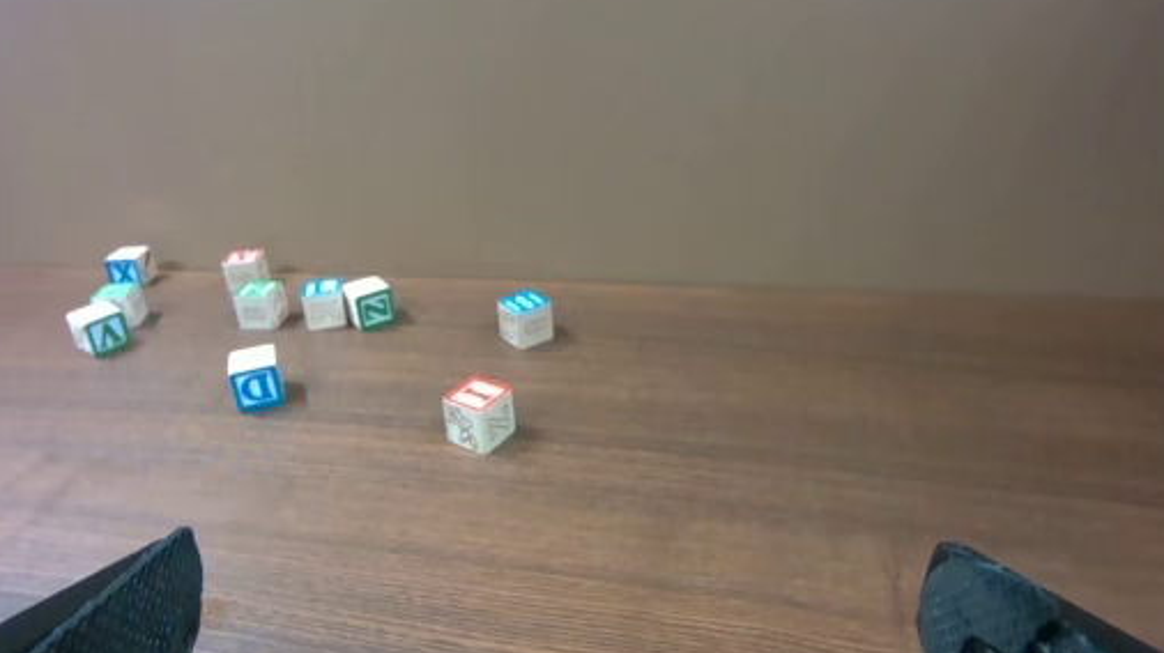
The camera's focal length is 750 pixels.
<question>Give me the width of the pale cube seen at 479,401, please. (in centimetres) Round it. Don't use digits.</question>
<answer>Four centimetres.</answer>
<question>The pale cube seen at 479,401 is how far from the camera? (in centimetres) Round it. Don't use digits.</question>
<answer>Forty-three centimetres.</answer>
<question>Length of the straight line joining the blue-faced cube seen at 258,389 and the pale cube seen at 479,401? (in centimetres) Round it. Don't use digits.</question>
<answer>Sixteen centimetres.</answer>
